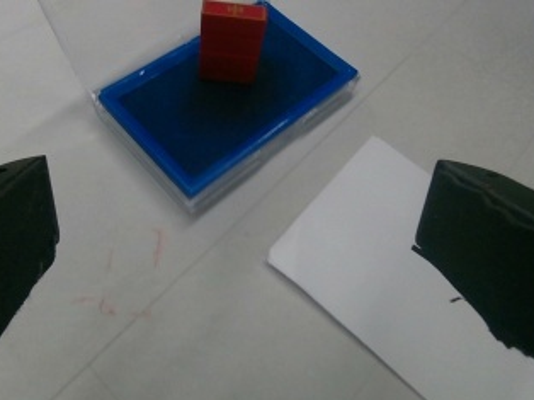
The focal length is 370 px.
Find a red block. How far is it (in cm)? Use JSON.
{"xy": [233, 22], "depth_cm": 17.9}
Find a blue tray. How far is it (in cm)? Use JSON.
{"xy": [198, 123], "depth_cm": 20.1}
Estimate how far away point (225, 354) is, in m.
0.16
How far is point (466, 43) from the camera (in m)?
0.26
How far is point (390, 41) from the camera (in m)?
0.26
